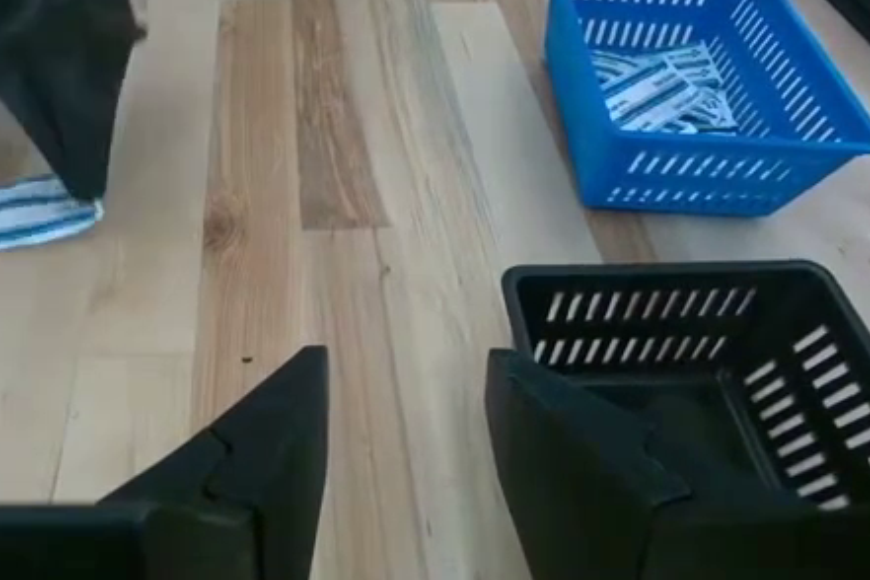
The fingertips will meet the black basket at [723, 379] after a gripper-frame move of 13.2 centimeters right, 7.3 centimeters down and 11.6 centimeters forward.
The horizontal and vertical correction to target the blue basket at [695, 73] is 17.4 centimeters right and 2.9 centimeters up.
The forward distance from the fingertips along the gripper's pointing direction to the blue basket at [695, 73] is 25.6 centimeters.
